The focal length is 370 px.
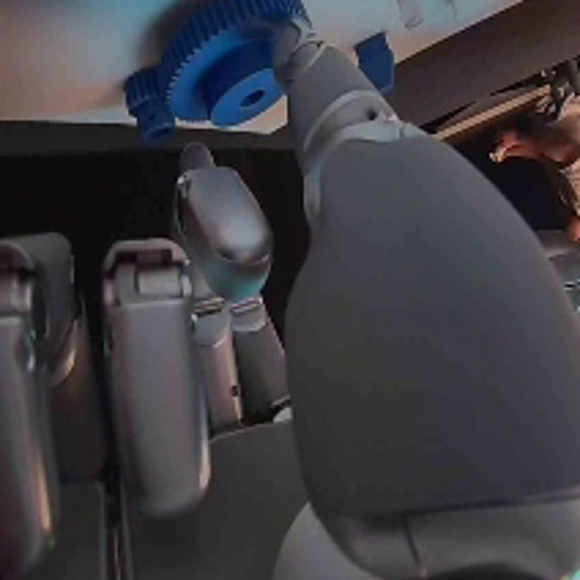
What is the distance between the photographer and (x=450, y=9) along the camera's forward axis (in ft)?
0.530

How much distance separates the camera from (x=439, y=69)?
0.922 ft

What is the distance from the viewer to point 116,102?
0.472 feet

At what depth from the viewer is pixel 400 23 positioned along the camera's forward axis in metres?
0.165

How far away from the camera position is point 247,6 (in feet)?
0.336

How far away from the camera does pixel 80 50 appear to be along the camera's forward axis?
99 millimetres

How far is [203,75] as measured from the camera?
12.0cm

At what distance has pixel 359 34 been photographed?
0.165m

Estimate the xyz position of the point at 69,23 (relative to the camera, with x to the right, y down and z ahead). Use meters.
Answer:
(-0.067, -0.060, 0.085)

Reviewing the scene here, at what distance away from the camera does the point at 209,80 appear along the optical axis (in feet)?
0.402
